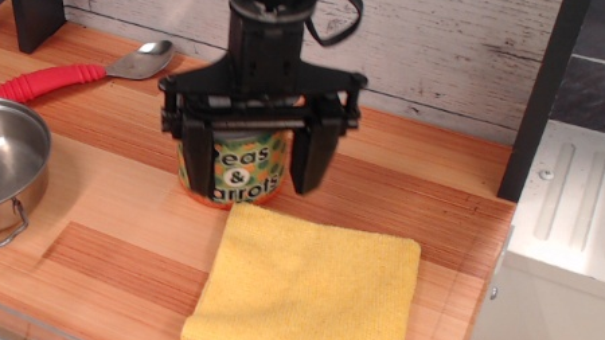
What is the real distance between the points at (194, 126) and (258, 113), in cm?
3.5
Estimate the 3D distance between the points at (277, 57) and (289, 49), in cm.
0.7
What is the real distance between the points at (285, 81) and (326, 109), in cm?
3.2
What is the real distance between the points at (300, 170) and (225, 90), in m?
0.072
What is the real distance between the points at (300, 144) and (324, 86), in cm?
4.6
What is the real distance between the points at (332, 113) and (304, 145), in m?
0.027
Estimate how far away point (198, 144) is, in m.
0.406
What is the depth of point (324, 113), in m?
0.407
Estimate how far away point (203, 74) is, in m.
0.403
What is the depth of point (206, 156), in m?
0.411
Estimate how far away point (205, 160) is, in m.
0.413
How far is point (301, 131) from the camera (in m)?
0.417
